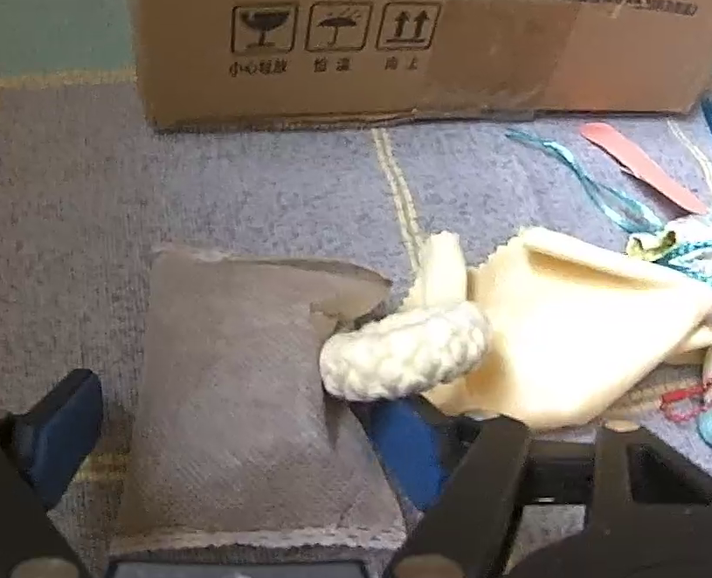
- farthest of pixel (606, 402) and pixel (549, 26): pixel (549, 26)
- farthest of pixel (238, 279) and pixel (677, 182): pixel (677, 182)
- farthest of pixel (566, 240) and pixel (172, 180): pixel (172, 180)
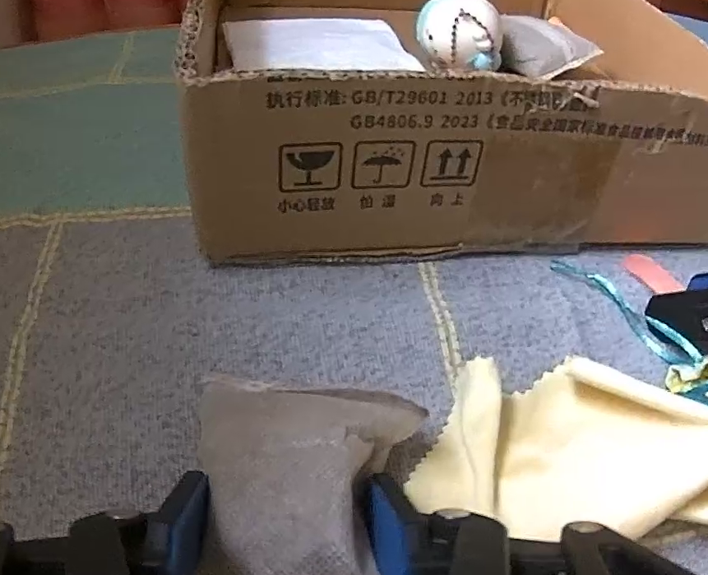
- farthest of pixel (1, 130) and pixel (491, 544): pixel (1, 130)
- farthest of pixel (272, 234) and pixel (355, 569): pixel (272, 234)
